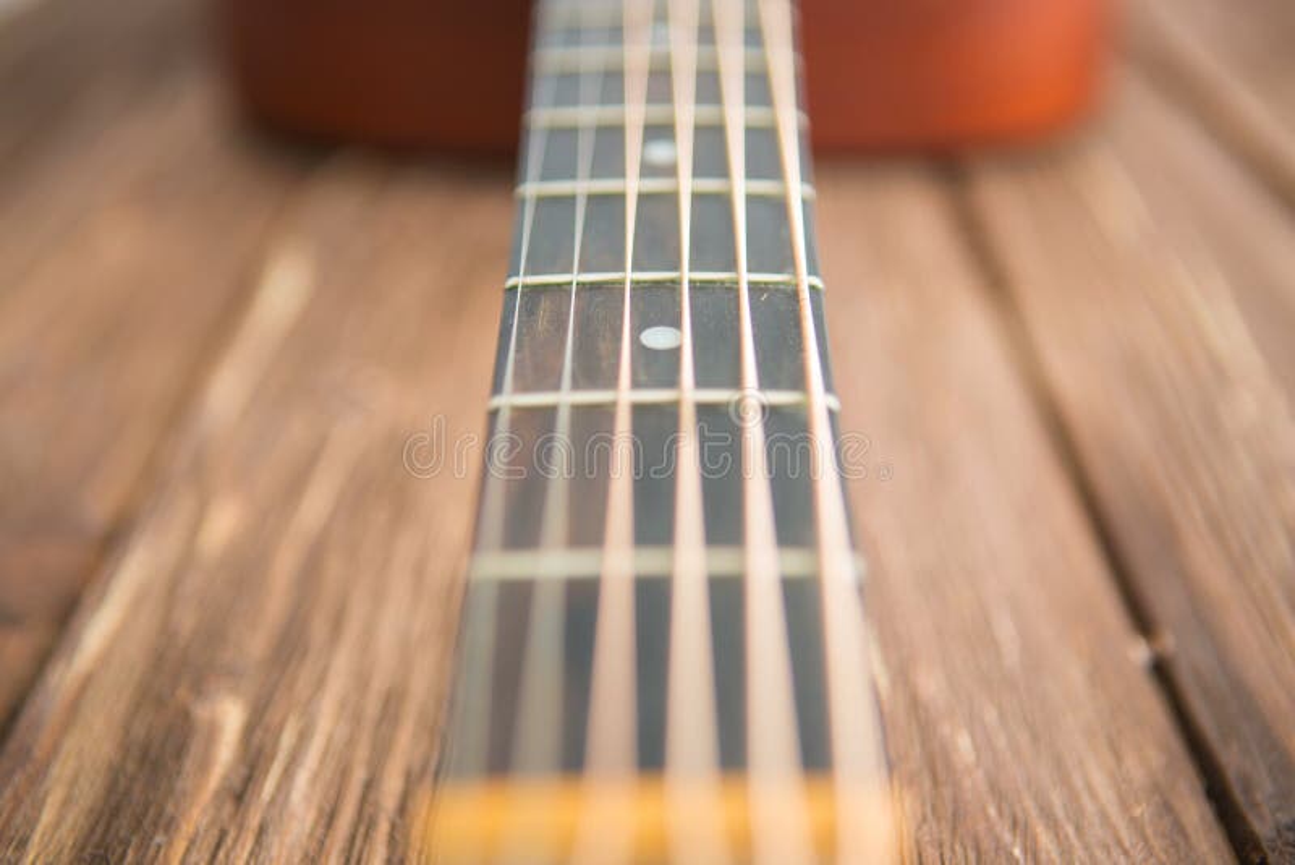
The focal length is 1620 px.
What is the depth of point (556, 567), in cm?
18.0
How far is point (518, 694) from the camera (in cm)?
16.9
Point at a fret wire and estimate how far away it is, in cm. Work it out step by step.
Location: (643, 564)
Endpoints: (468, 564), (863, 564)
Apparent span = 863 − 468 = 395 px
True span ≈ 4.4 cm
Depth = focal length × true span ÷ apparent span = 1620 × 4.4 ÷ 395 = 18.0 cm
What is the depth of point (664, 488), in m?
0.188
